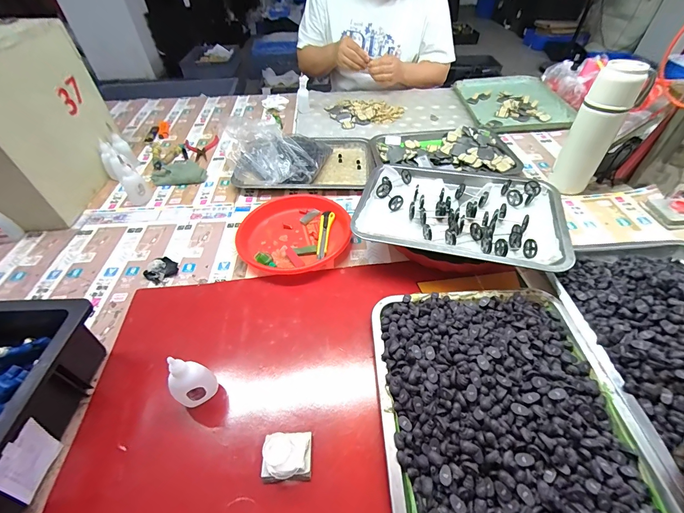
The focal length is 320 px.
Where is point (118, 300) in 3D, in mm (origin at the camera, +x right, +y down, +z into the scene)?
(-358, 70, 511)

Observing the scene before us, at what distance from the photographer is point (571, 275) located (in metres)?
0.472

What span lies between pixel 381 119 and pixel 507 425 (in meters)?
0.796

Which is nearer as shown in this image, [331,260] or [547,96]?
[331,260]

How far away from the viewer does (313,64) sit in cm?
112.1

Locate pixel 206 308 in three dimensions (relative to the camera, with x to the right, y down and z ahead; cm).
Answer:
(-20.1, 7.8, 47.3)

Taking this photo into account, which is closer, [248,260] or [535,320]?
[535,320]

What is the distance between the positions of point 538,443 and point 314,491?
0.221m

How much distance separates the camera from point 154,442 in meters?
0.369

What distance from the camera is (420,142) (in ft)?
2.603

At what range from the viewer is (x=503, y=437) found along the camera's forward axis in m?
0.311

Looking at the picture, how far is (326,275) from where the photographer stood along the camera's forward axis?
1.684ft

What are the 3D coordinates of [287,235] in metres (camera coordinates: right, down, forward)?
(-0.099, -0.038, 0.582)

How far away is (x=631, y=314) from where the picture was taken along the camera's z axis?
0.397 metres

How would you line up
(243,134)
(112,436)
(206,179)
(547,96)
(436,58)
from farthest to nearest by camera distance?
(436,58) > (547,96) > (206,179) > (243,134) > (112,436)

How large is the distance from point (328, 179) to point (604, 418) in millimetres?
595

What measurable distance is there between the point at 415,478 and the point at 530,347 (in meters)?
0.194

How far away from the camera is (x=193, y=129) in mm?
922

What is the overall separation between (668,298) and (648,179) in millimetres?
342

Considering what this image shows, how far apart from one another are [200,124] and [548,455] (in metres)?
1.060

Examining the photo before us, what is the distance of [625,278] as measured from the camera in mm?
441

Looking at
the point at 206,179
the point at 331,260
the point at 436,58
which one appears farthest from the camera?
the point at 436,58
